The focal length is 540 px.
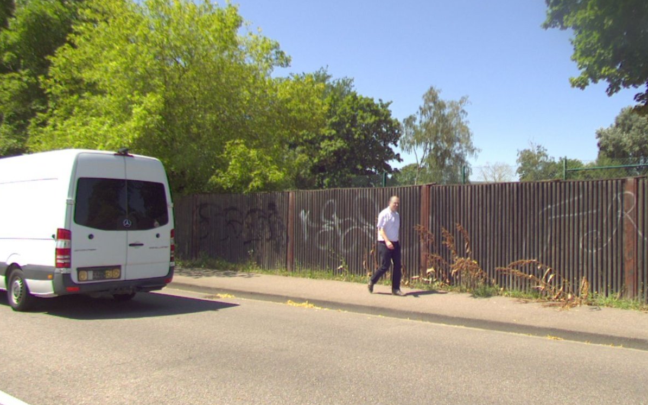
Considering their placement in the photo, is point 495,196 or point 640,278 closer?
point 640,278

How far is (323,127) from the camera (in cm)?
2026

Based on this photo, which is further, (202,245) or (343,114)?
(343,114)

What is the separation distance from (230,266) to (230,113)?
4.22 metres

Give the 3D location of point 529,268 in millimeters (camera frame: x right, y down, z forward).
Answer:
(3765, 1178, 9559)

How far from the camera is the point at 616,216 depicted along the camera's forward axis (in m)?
8.61

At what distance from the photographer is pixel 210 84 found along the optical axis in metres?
16.3

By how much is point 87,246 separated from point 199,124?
27.5 ft

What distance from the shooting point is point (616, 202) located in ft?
28.2

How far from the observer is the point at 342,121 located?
63.3 meters

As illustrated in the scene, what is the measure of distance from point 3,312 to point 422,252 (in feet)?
24.3

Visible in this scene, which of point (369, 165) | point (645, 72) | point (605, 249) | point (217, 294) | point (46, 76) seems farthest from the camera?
point (369, 165)

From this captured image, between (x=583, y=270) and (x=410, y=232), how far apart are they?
361 cm

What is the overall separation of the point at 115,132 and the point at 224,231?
3733mm

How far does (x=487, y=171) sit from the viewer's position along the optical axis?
50.8 feet

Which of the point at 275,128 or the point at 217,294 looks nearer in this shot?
the point at 217,294

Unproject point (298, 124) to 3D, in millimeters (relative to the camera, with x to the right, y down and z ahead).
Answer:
(-814, -2527, 18315)

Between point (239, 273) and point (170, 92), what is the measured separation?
17.5 ft

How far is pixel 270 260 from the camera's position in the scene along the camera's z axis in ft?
47.0

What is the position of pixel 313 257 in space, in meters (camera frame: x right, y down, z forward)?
(-0.22, 1.29, 13.18)

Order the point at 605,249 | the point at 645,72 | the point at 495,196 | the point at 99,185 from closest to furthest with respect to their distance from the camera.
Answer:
the point at 99,185 < the point at 605,249 < the point at 495,196 < the point at 645,72

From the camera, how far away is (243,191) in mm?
14621

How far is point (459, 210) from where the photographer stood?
1054 cm
